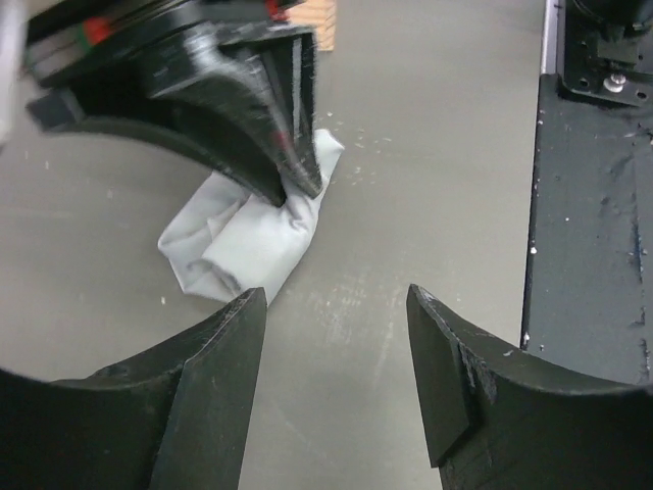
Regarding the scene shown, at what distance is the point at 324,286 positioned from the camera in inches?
8.75

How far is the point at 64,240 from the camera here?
0.746ft

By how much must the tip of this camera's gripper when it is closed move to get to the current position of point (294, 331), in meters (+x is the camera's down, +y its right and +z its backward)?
(0.026, -0.021, -0.062)

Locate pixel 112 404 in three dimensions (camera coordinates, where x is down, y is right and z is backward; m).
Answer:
(0.020, -0.028, -0.050)

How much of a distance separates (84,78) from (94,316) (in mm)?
137

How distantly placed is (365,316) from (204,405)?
139 mm

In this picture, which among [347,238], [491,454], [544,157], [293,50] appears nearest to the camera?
[491,454]

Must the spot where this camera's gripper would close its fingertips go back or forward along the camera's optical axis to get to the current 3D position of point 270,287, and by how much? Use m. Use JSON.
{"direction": "forward", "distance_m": 0.055}

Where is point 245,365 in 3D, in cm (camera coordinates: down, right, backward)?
(3.6, -2.6, -11.8)

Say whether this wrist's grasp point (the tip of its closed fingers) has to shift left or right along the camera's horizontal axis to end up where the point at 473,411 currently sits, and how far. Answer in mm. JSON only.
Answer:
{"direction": "right", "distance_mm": 26}

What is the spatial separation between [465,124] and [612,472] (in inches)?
10.40

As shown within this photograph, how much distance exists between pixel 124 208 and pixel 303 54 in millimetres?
141

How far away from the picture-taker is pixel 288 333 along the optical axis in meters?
0.21

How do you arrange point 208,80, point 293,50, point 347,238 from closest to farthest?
1. point 208,80
2. point 293,50
3. point 347,238

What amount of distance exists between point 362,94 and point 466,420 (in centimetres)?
24.8

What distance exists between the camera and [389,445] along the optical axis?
0.19m

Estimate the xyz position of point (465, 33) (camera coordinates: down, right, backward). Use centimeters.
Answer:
(-16.9, 10.7, -31.5)

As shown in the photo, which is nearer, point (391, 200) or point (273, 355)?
point (273, 355)

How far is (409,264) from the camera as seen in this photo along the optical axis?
22.9 centimetres

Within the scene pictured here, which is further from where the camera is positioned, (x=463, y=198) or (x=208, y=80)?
(x=463, y=198)

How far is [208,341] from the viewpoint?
0.304 ft

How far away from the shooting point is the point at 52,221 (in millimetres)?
232

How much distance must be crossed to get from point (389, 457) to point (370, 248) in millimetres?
109

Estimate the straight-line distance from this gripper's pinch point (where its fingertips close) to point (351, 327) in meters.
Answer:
0.07

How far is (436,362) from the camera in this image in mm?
104

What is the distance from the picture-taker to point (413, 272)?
8.96 inches
